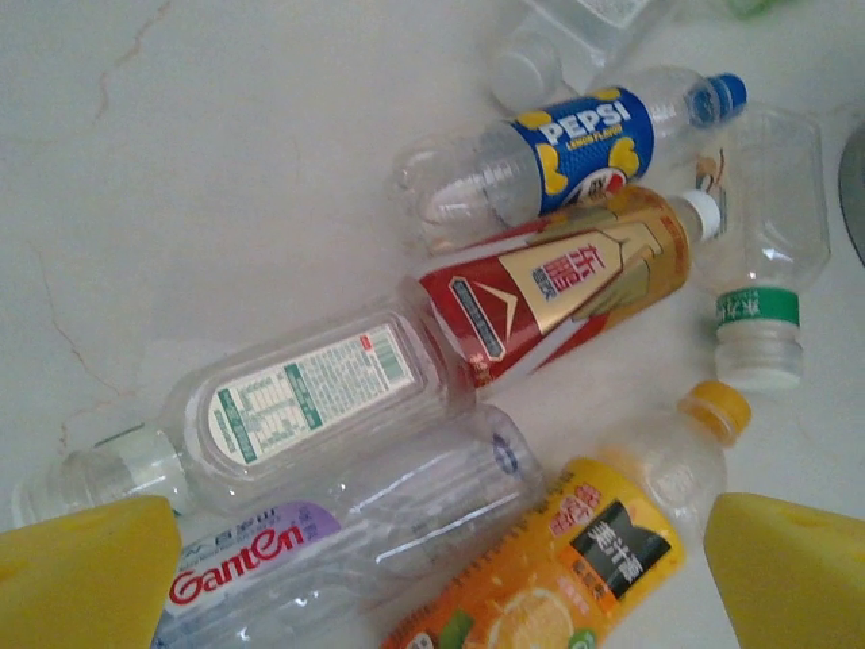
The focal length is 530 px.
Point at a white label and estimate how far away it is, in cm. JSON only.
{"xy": [277, 406], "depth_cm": 19.8}
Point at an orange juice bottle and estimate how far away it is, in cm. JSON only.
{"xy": [614, 526], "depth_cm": 21.1}
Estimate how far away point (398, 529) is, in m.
0.209
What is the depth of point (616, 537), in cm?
20.9
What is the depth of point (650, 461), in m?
0.228
